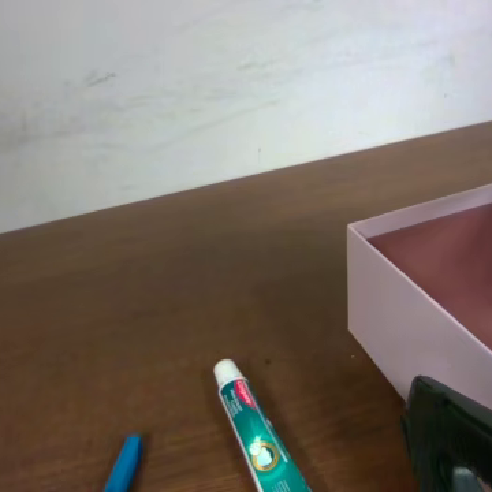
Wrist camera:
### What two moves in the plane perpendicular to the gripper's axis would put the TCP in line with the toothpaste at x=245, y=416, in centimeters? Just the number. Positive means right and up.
[3.1, -13.4]

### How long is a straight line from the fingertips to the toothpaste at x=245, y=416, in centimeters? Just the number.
18.4

